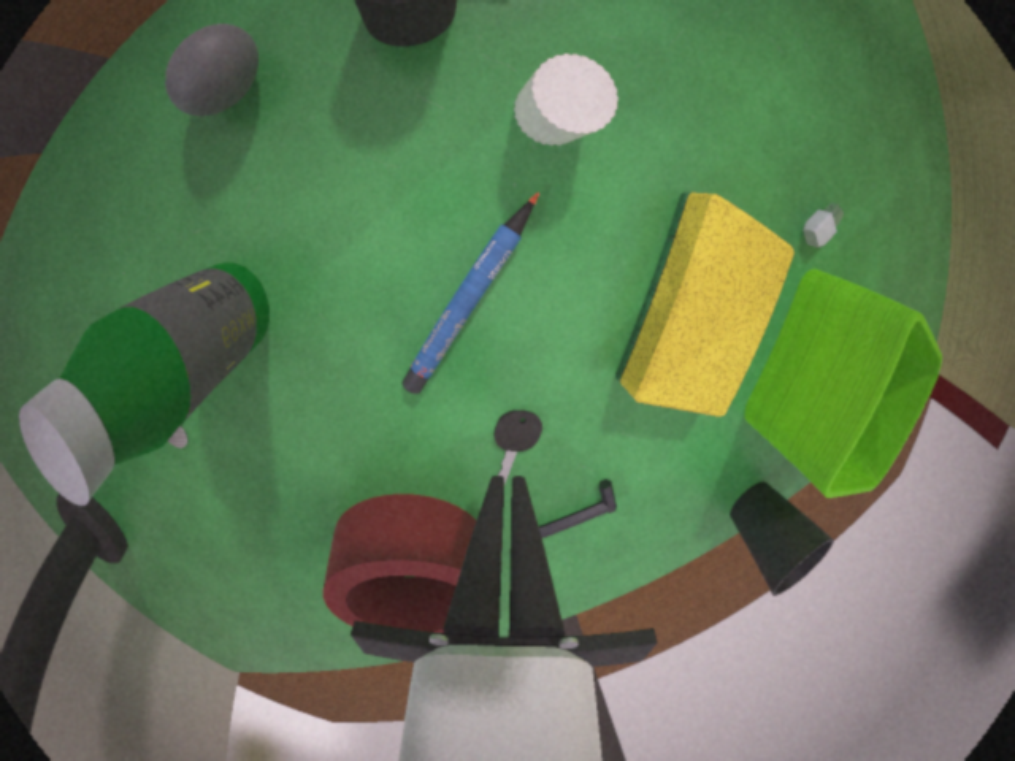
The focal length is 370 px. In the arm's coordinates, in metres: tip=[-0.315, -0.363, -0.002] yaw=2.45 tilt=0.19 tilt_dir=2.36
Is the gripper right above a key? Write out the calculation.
Key: pixel (516, 435)
Spot straight below the gripper: (495, 434)
Gap right in the picture ≈ 0.011 m
Gap up in the picture ≈ -0.001 m
Picture right, in the arm's axes = (cos(yaw), sin(yaw)) = (cos(2.45), sin(2.45)) = (-0.770, 0.638)
Picture up, in the arm's axes = (-sin(yaw), cos(yaw)) = (-0.638, -0.770)
Move = gap right · picture right + gap up · picture up = 0.011 · (-0.770, 0.638) + (-0.001) · (-0.638, -0.770) = (-0.008, 0.008) m
Goal = tip + move = (-0.315, -0.363) + (-0.008, 0.008) = (-0.323, -0.355) m
Length of the move = √((-0.008)² + 0.008²) = 0.011 m
Lined up (within 0.02 m)? 0.011 < 0.02, so yes
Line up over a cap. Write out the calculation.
Cap: pixel (565, 100)
Spot straight below the gripper: (495, 434)
Gap right in the picture ≈ 0.019 m
Gap up in the picture ≈ 0.151 m
Picture right, in the arm's axes = (cos(yaw), sin(yaw)) = (cos(2.45), sin(2.45)) = (-0.770, 0.638)
Picture up, in the arm's axes = (-sin(yaw), cos(yaw)) = (-0.638, -0.770)
Move = gap right · picture right + gap up · picture up = 0.019 · (-0.770, 0.638) + 0.151 · (-0.638, -0.770) = (-0.111, -0.104) m
Goal = tip + move = (-0.315, -0.363) + (-0.111, -0.104) = (-0.426, -0.467) m
Length of the move = √((-0.111)² + (-0.104)²) = 0.152 m
Lined up before moving (within 0.02 m)? 0.152 ≥ 0.02, so no
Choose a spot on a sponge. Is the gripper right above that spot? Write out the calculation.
Sponge: pixel (704, 308)
Spot straight below the gripper: (495, 434)
Gap right in the picture ≈ 0.092 m
Gap up in the picture ≈ 0.074 m
Picture right, in the arm's axes = (cos(yaw), sin(yaw)) = (cos(2.45), sin(2.45)) = (-0.770, 0.638)
Picture up, in the arm's axes = (-sin(yaw), cos(yaw)) = (-0.638, -0.770)
Move = gap right · picture right + gap up · picture up = 0.092 · (-0.770, 0.638) + 0.074 · (-0.638, -0.770) = (-0.118, 0.002) m
Goal = tip + move = (-0.315, -0.363) + (-0.118, 0.002) = (-0.433, -0.361) m
Length of the move = √((-0.118)² + 0.002²) = 0.118 m
Lined up (within 0.02 m)? 0.118 ≥ 0.02, so no
